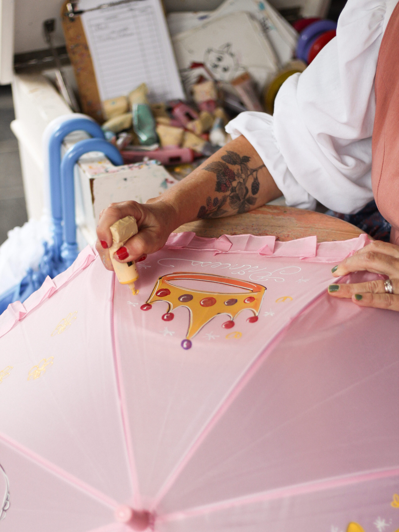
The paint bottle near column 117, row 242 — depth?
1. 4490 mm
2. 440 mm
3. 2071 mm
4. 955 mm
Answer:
4.
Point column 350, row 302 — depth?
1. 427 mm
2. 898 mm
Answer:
2.
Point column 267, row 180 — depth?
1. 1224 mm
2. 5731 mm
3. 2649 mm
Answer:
1.
